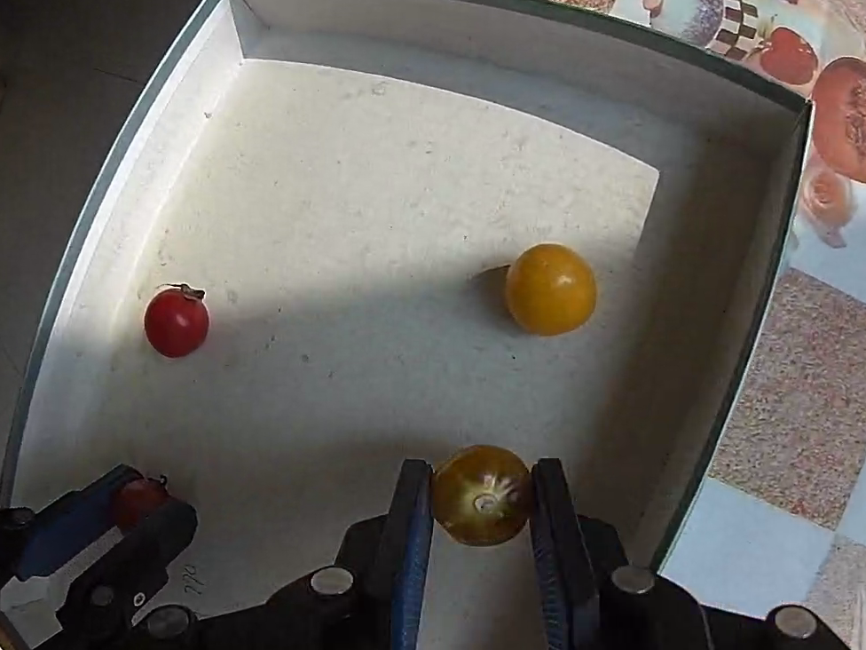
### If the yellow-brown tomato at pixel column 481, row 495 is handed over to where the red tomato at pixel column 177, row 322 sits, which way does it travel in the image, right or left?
Left

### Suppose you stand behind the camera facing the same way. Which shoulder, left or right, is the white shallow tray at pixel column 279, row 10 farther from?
Right

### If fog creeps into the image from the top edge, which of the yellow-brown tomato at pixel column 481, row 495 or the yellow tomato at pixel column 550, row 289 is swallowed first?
The yellow tomato

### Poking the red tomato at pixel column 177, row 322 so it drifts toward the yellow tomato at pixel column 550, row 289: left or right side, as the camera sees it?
Left

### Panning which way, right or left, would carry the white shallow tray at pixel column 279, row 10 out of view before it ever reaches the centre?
Right

